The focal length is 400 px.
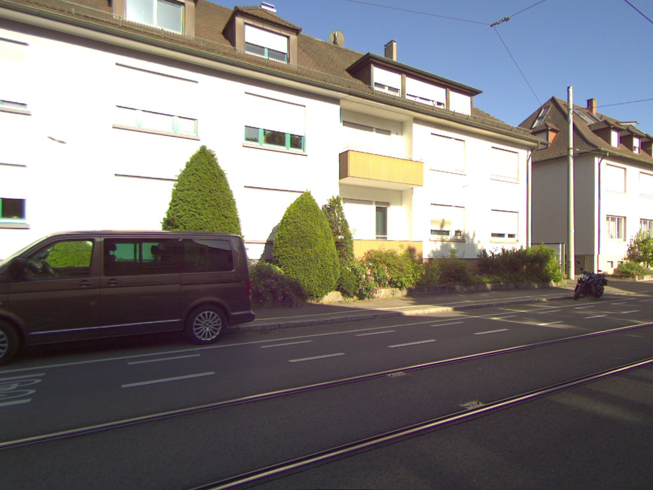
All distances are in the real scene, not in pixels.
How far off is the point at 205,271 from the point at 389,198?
11.4m

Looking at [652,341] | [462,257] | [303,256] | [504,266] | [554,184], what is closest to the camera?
[652,341]

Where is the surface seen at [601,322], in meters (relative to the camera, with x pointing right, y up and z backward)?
(5.95, -1.62, -8.47)

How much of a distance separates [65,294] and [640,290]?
66.3 feet

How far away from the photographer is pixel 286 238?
39.3 feet

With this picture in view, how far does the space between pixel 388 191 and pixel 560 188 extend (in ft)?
50.5

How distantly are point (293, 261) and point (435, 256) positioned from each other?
7.38 meters

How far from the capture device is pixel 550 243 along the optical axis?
22.6 metres

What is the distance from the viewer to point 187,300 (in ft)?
23.0

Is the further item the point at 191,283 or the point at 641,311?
the point at 641,311

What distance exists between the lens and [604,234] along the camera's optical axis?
1007 inches

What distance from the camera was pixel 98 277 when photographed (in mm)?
6418

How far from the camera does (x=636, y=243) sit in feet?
84.1

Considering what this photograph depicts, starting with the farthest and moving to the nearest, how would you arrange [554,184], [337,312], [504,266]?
[554,184]
[504,266]
[337,312]

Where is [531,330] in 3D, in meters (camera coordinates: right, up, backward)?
(4.05, -1.62, -7.78)

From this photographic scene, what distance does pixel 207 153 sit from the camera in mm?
11053

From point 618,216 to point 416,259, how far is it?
792 inches

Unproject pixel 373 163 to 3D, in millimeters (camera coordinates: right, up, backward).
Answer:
(1757, 2923, -14970)

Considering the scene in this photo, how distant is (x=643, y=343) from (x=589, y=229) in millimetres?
20760

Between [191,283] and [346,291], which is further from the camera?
[346,291]

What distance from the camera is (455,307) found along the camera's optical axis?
38.5 ft

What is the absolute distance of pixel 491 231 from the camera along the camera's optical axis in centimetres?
1998

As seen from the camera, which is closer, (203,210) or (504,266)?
(203,210)
